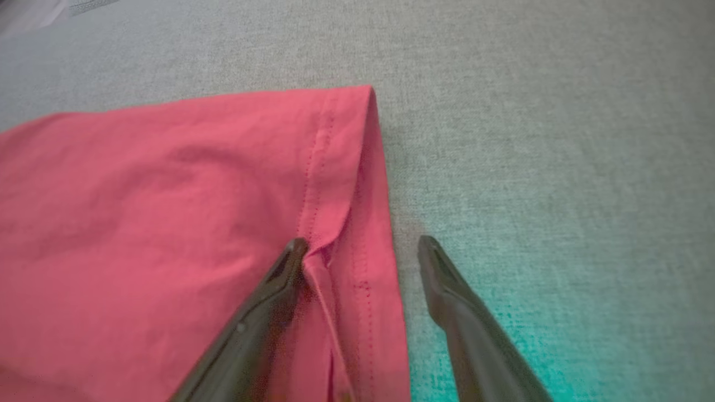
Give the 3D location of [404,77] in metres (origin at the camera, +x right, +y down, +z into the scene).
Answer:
(0.022, -0.069, 0.130)

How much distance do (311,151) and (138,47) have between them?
0.176 m

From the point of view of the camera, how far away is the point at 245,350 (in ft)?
0.214

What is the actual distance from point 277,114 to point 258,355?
0.283 ft

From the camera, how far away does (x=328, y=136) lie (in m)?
0.104

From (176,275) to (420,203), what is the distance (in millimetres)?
91

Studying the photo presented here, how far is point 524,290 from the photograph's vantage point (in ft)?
0.294

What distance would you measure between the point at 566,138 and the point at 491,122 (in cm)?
2.9

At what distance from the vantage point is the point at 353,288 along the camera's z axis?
9.4 cm

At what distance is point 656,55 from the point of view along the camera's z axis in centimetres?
12.1

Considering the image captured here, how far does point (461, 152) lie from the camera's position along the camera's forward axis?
4.36 inches

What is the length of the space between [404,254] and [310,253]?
1.31 inches

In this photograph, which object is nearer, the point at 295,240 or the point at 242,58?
the point at 295,240

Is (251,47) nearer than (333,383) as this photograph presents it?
No

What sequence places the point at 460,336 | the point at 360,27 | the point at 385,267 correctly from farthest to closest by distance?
the point at 360,27, the point at 385,267, the point at 460,336

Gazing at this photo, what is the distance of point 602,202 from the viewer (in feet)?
0.317

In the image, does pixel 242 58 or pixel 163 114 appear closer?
pixel 163 114

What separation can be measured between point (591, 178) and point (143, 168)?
0.564 ft

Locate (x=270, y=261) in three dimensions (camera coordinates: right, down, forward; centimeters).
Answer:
(-3.1, 1.4, 9.6)

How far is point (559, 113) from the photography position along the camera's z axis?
113 mm

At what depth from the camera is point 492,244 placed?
0.096m

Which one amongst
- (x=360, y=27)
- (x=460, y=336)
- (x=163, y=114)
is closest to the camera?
(x=460, y=336)

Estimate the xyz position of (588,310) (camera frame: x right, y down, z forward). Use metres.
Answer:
(0.073, 0.028, 0.085)
